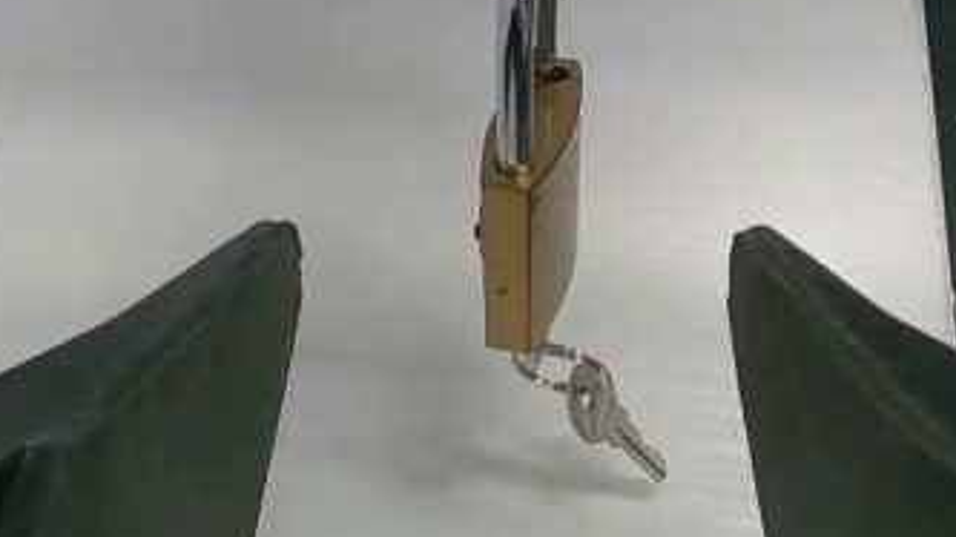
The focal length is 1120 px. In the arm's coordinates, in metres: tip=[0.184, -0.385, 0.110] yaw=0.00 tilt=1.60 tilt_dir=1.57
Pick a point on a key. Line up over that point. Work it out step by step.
Key: pixel (598, 414)
Spot straight below the gripper: (514, 281)
Offset right in the image ≈ 0.011 m
Offset up in the image ≈ 0.015 m (measured parallel to the ground, though from here the point appears below the landing spot)
Image right, in the arm's axes = (cos(yaw), sin(yaw)) = (cos(0.00), sin(0.00)) = (1.000, 0.000)
Image up, in the arm's axes = (-sin(yaw), cos(yaw)) = (0.000, 1.000)
Move = offset right × image right + offset up × image up = 0.011 × (1.000, 0.000) + 0.015 × (0.000, 1.000) = (0.011, 0.015) m
New position = tip + move = (0.184, -0.385) + (0.011, 0.015) = (0.195, -0.370) m
Distance to move = √(0.011² + 0.015²) = 0.019 m
Lined up before the move (within 0.02 m)? 0.019 < 0.02, so yes
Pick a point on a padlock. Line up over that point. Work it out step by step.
Padlock: pixel (526, 205)
Spot straight below the gripper: (514, 281)
Offset right in the image ≈ 0.003 m
Offset up in the image ≈ 0.005 m
Image right, in the arm's axes = (cos(yaw), sin(yaw)) = (cos(0.00), sin(0.00)) = (1.000, 0.000)
Image up, in the arm's axes = (-sin(yaw), cos(yaw)) = (0.000, 1.000)
Move = offset right × image right + offset up × image up = 0.003 × (1.000, 0.000) + 0.005 × (0.000, 1.000) = (0.003, 0.005) m
New position = tip + move = (0.184, -0.385) + (0.003, 0.005) = (0.187, -0.380) m
Distance to move = √(0.003² + 0.005²) = 0.006 m
Lined up before the move (within 0.02 m)? 0.006 < 0.02, so yes
